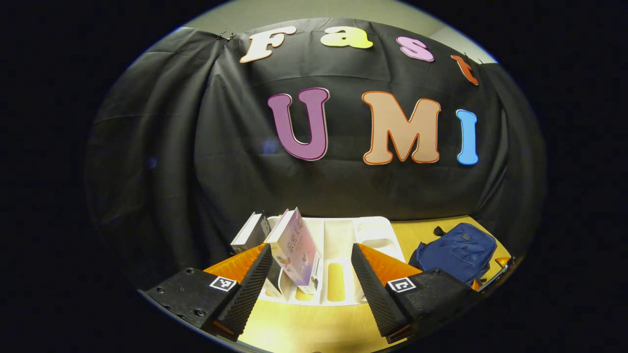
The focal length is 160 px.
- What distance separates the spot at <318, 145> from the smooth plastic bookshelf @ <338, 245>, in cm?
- 37.1 centimetres or so.
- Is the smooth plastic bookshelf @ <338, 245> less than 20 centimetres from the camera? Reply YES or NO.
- NO
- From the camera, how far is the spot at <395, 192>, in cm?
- Estimated at 56.2 centimetres.
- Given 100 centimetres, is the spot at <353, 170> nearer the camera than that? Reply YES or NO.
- YES
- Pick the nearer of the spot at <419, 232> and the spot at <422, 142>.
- That would be the spot at <422, 142>.
